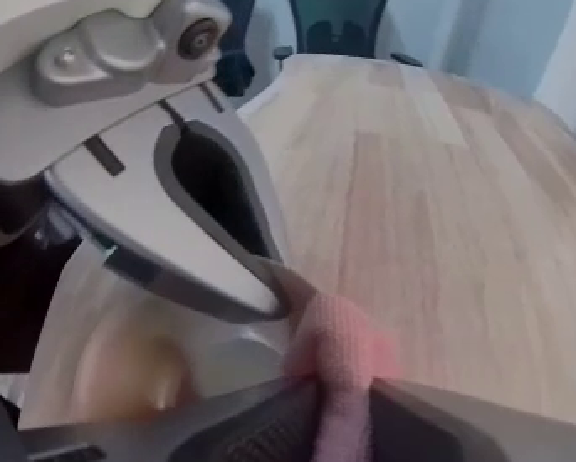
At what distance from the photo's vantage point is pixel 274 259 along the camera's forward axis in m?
0.123

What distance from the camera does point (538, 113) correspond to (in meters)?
0.420

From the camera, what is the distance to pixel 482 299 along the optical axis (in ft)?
0.452

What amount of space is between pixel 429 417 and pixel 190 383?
13.9 centimetres

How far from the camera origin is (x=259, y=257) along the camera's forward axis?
11.7 cm

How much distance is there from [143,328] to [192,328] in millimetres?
35

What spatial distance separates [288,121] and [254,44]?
1.581 metres

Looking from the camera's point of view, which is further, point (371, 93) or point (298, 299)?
point (371, 93)

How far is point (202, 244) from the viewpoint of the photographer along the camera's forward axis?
3.60 inches

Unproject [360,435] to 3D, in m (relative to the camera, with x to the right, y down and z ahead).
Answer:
(0.025, 0.081, 0.079)

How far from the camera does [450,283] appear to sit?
5.94 inches

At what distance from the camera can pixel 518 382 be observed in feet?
0.317

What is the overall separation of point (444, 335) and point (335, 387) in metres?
0.083

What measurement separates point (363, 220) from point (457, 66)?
1.413m

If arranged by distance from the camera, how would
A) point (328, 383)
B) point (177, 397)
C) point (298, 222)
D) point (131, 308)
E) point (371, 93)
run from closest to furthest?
1. point (328, 383)
2. point (177, 397)
3. point (131, 308)
4. point (298, 222)
5. point (371, 93)

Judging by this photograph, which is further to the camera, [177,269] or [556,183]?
[556,183]

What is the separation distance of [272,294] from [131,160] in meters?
0.075

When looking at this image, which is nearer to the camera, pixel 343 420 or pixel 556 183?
pixel 343 420

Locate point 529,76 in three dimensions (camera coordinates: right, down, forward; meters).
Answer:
(0.725, -0.521, 0.512)

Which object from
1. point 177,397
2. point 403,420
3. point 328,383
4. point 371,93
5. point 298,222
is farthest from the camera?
point 371,93

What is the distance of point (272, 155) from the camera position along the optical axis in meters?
0.278

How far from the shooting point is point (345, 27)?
3.697ft

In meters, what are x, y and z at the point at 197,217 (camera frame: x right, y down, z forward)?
(-0.033, -0.005, 0.093)
